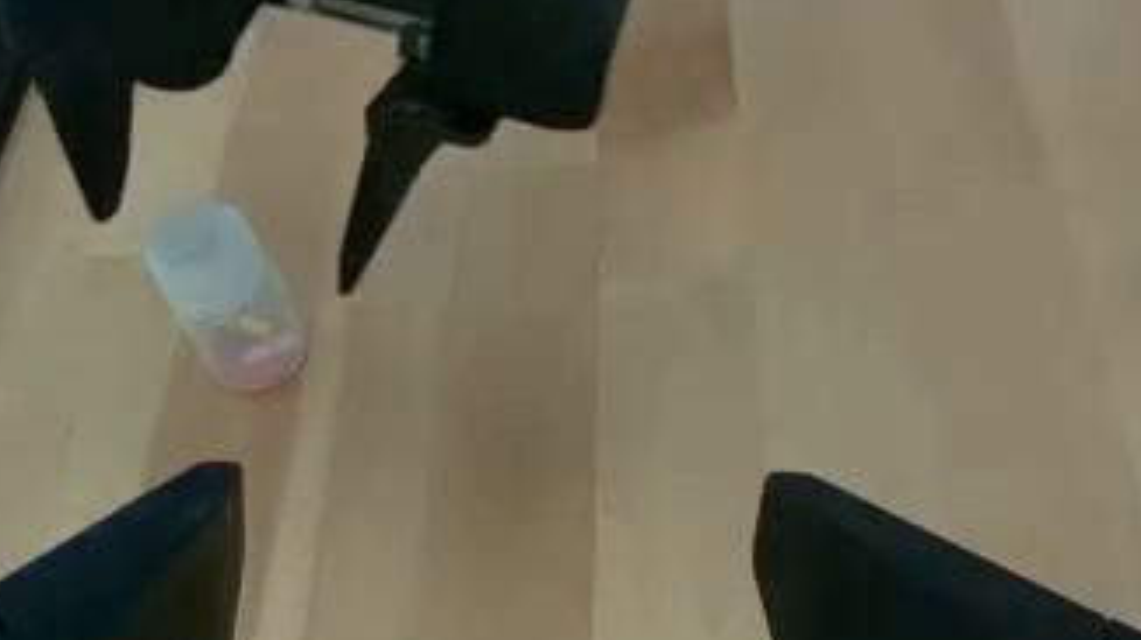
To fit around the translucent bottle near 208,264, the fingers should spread 31 mm.
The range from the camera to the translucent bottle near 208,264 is 330 mm.
